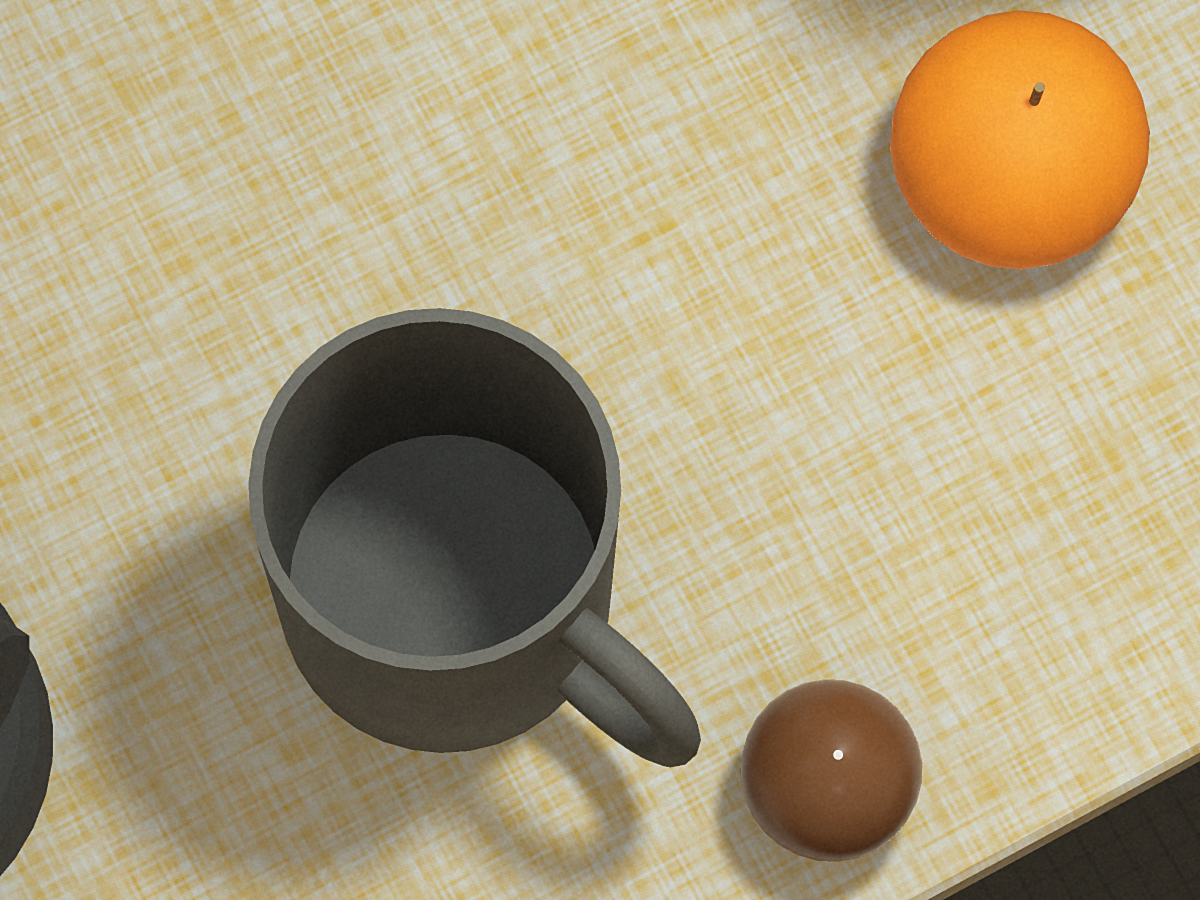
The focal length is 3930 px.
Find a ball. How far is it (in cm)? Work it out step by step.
Position in the image: (831, 770)
Edges: (750, 730), (911, 810)
Apparent size = √((911 − 750)² + (810 − 730)²) = 180 px
Real size ≈ 4.2 cm
Depth = focal length × real size / apparent size = 3930 × 4.2 / 180 = 91.7 cm
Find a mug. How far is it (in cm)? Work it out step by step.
Position in the image: (452, 539)
Edges: (278, 615), (618, 515)
Apparent size = √((618 − 278)² + (615 − 515)²) = 354 px
Real size ≈ 8.2 cm
Depth = focal length × real size / apparent size = 3930 × 8.2 / 354 = 91.0 cm
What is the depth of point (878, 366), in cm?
97.3
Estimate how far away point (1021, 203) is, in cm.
93.2
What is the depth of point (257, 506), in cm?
85.4
